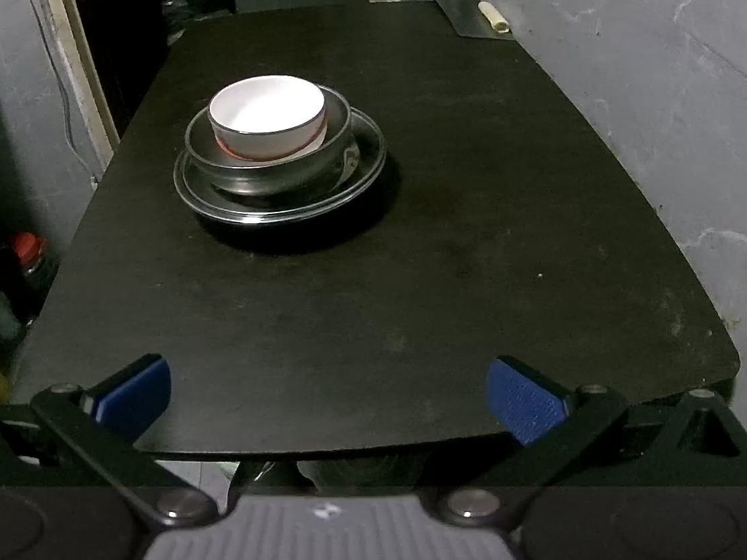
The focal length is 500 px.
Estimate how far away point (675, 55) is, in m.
0.285
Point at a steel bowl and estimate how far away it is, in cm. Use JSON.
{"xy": [336, 147], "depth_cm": 33.9}
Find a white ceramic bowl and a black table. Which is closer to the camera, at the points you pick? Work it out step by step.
White ceramic bowl: at (267, 124), depth ≈ 33.0 cm
Black table: at (390, 309), depth ≈ 29.1 cm
Compare the depths: 29.1 < 33.0
Answer: black table
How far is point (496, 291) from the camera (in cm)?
29.3
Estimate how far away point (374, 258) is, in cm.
32.4
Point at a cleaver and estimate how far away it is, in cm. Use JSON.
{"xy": [476, 19], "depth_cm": 64.5}
